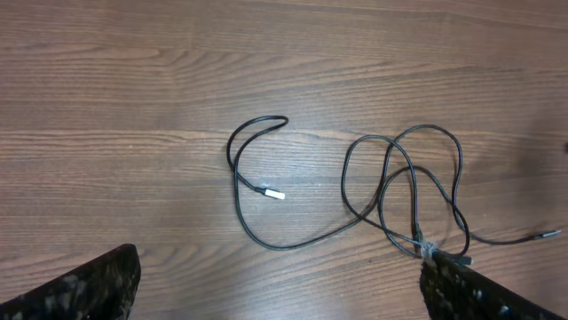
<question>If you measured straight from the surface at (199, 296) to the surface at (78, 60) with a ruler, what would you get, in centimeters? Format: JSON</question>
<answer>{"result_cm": 37.2}</answer>
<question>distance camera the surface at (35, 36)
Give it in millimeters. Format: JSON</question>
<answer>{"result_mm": 400}</answer>
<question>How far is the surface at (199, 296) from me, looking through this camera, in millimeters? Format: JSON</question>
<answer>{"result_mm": 388}</answer>
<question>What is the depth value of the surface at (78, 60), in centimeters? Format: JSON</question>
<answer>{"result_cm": 40.5}</answer>
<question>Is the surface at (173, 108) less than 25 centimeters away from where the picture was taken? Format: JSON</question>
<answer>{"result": false}</answer>
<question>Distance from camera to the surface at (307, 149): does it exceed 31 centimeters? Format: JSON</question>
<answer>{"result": true}</answer>
